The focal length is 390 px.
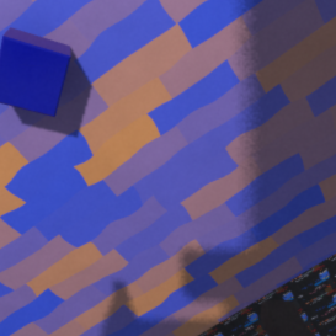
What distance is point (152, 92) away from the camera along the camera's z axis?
319 mm

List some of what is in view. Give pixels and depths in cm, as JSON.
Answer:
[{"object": "block", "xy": [31, 72], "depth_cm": 24.7}]

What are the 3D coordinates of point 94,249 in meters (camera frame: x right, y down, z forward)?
(-0.072, 0.079, 0.374)

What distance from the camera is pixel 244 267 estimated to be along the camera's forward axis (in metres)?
0.432

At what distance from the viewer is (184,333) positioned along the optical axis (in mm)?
459

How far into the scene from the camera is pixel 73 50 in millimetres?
289

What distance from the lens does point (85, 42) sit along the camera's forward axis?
0.289 meters

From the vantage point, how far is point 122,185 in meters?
0.350

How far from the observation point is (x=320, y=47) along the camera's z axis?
13.30 inches

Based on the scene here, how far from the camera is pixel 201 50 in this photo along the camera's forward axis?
31.4 centimetres
